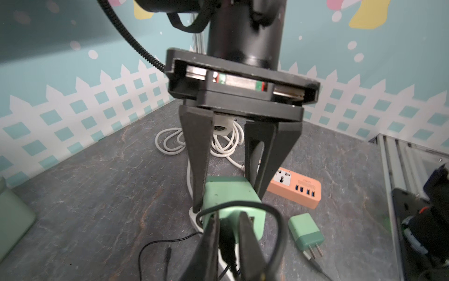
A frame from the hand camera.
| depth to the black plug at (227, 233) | 8.7 cm |
